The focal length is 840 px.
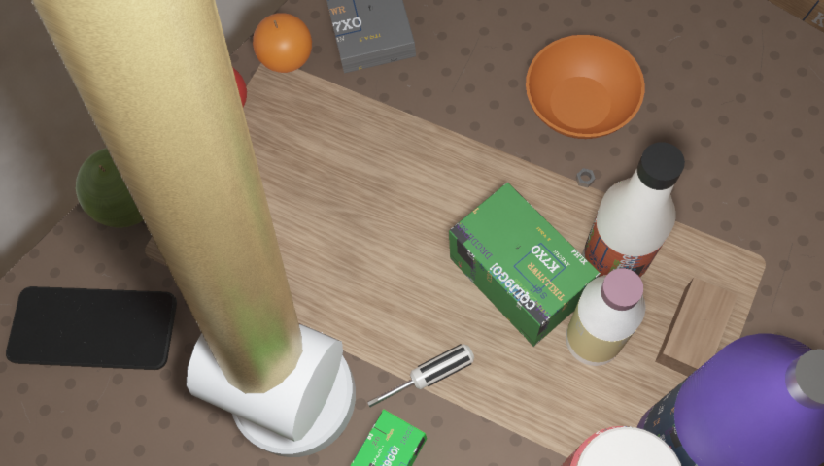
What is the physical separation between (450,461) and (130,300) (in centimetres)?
34.4

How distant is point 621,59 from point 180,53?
625 millimetres

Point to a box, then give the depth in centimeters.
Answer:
(520,263), 73.3 centimeters

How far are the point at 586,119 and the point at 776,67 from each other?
0.209 m

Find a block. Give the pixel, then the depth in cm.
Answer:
(696, 327), 74.7 cm

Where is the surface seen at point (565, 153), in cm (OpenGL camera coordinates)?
(15.6, 8.1, -85.4)

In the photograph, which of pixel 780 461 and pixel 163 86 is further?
pixel 780 461

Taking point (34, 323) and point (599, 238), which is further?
point (34, 323)

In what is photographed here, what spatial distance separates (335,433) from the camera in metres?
0.742

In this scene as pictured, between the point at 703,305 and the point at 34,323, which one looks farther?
the point at 34,323

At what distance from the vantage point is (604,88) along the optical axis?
874 millimetres

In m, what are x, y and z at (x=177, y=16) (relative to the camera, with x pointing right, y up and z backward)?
(-0.086, 0.079, -0.307)

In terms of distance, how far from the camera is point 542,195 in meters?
0.838

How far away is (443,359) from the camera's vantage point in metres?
0.763

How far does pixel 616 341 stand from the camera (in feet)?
2.253

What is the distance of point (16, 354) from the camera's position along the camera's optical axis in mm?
803

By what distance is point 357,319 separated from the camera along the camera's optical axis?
80.3cm

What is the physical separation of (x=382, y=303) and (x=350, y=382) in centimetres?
9.1

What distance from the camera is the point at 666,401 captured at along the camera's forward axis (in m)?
0.649
